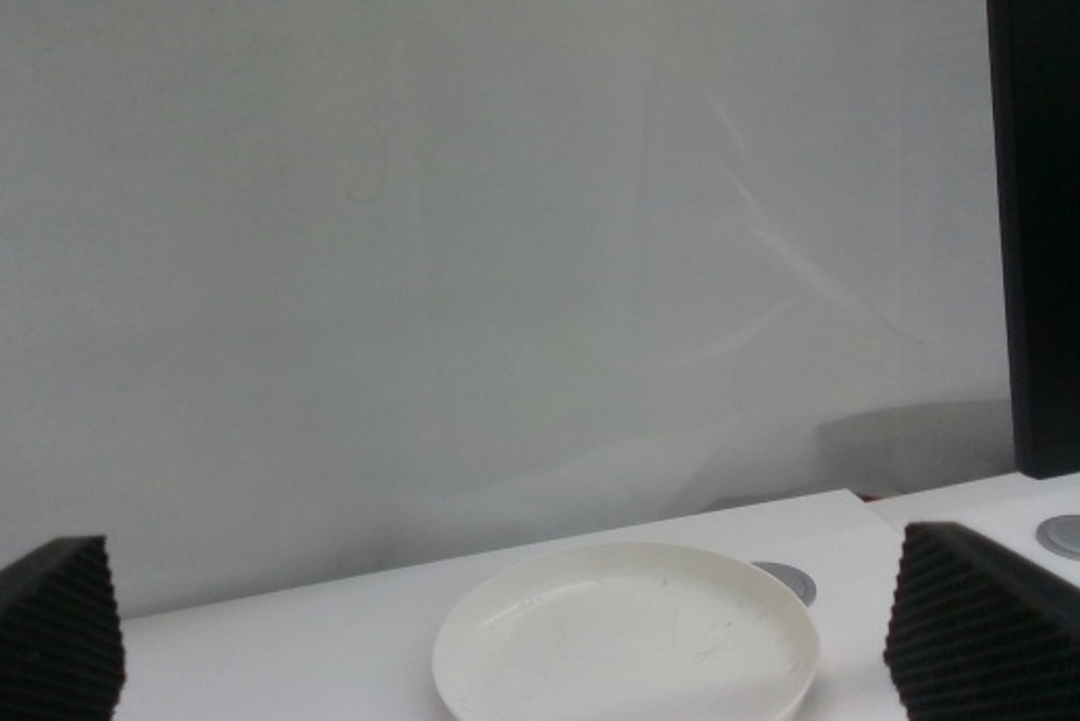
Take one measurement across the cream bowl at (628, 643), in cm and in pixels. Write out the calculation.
True size ≈ 19.0 cm
Edge pixels: (439, 631), (817, 631)
Size in the image = 817 − 439 = 378 px
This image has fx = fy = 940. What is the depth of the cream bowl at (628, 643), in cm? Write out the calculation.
Depth = focal length × true size / size in the image = 940 × 19.0 / 378 = 47.2 cm
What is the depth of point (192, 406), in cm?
58.3
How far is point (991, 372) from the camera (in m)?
0.703
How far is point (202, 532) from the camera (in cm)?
60.5
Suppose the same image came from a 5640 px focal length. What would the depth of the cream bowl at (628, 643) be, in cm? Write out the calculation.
Depth = focal length × true size / size in the image = 5640 × 19.0 / 378 = 283.5 cm
